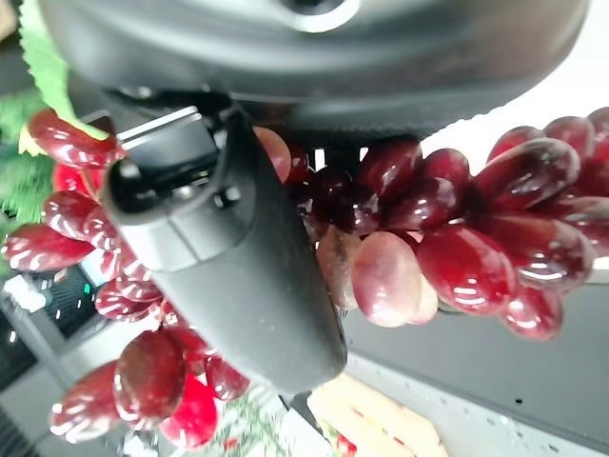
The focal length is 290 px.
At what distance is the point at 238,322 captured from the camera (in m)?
0.064

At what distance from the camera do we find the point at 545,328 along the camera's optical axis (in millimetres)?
95

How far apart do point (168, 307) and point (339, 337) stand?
65 mm

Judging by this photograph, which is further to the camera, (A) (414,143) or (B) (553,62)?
(A) (414,143)

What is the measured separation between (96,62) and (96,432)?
110 millimetres

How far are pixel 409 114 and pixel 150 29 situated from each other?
55mm

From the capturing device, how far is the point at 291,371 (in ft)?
0.256

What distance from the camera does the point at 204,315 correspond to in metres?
0.062

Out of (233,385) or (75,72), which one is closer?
(75,72)

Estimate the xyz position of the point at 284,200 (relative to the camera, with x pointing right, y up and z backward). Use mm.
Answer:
(-4, 9, -66)

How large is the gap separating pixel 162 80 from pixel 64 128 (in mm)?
92

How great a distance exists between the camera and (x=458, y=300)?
86 millimetres

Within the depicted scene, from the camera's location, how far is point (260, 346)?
2.74 inches

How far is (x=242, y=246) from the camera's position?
0.056m

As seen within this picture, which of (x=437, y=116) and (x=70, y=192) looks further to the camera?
(x=70, y=192)

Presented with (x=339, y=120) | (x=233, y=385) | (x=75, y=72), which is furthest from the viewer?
(x=233, y=385)

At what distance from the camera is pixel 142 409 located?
0.085 m

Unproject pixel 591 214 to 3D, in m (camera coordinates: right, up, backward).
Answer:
(0.092, 0.007, -0.090)

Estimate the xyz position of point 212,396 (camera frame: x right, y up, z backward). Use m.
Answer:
(-0.033, -0.059, -0.108)

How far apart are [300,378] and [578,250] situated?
0.086 metres

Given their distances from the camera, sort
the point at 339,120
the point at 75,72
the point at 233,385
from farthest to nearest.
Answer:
the point at 233,385 > the point at 339,120 > the point at 75,72

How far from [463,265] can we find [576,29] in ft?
0.186

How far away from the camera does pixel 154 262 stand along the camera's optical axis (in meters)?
0.053
